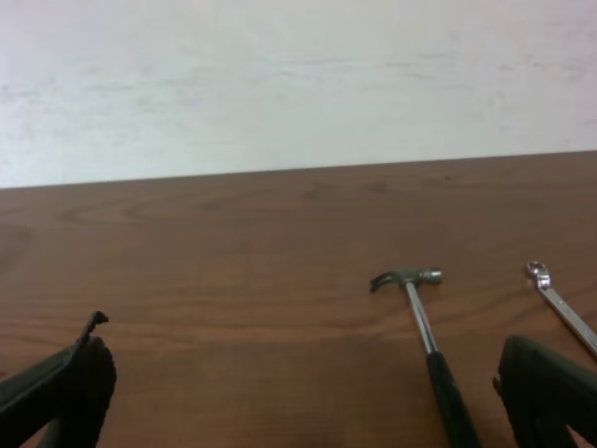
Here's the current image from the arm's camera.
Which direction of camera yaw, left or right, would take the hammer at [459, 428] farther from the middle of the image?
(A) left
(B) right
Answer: A
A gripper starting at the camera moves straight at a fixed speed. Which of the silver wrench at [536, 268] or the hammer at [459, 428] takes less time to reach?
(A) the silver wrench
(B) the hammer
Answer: B
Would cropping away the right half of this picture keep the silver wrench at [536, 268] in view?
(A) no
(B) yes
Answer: A
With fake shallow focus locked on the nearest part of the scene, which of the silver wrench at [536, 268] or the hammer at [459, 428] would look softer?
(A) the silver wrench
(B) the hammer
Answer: A
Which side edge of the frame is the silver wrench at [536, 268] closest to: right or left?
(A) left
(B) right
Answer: B
